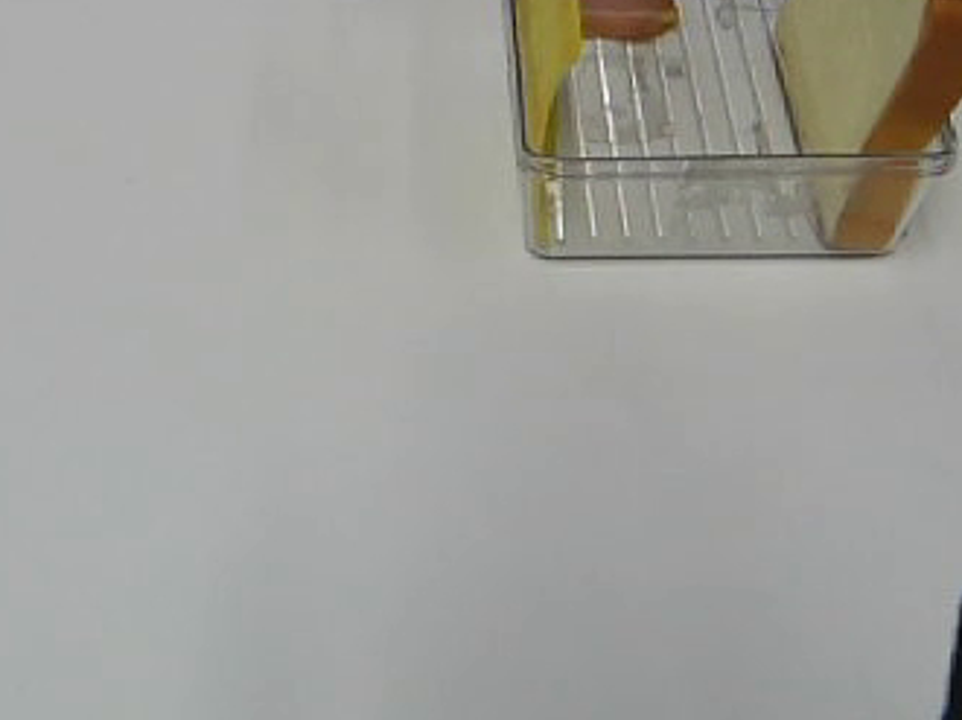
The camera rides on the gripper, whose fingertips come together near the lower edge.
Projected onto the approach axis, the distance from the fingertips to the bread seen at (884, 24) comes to 33.6 centimeters.
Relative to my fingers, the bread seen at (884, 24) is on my right.
